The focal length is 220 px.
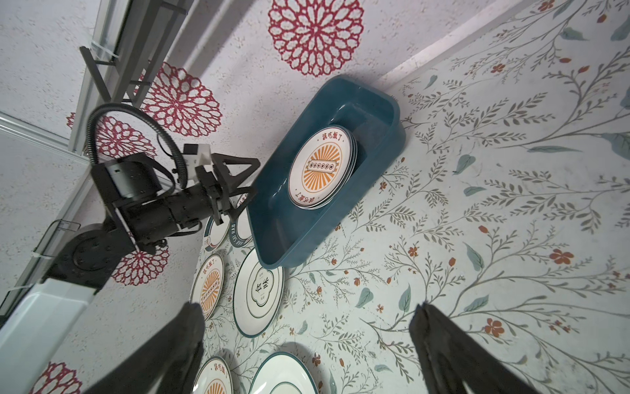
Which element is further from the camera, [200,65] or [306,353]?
[200,65]

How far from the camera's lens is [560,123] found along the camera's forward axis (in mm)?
248

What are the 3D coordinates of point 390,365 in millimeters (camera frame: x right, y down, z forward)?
(97, 203, 274)

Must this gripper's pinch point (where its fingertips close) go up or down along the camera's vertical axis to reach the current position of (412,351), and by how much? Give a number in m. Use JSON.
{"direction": "down", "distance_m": 0.128}

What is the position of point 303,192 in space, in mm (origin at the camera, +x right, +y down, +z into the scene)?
(-20, 2, 470)

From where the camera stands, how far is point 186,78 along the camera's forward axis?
485 mm

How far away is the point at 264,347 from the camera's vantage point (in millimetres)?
427

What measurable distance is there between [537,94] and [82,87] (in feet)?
2.617

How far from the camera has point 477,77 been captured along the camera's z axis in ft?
1.091

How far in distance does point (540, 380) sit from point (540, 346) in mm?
25

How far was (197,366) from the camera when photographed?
9.2 centimetres

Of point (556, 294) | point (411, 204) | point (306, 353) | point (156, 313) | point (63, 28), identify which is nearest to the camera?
point (556, 294)

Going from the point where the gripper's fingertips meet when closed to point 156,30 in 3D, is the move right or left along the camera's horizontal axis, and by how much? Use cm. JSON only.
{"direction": "left", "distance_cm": 20.7}

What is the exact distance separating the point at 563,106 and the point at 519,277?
0.626 feet

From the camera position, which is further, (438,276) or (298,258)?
(298,258)

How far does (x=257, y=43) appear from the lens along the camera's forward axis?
0.425m

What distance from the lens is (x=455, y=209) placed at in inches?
11.36

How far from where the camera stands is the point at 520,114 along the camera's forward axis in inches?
10.92

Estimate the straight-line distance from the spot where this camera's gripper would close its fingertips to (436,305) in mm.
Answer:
240

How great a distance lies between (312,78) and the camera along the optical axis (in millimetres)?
479

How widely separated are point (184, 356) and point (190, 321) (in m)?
0.011

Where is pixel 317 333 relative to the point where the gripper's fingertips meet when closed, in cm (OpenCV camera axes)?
(0.8, 16.7, 26.6)

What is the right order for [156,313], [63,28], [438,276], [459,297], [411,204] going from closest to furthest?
[459,297], [438,276], [411,204], [63,28], [156,313]

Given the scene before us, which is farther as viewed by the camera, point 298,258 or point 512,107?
point 298,258

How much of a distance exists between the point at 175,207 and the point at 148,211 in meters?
0.033

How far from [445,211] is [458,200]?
22 mm

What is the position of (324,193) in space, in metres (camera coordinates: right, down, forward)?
(0.023, 0.004, 0.420)
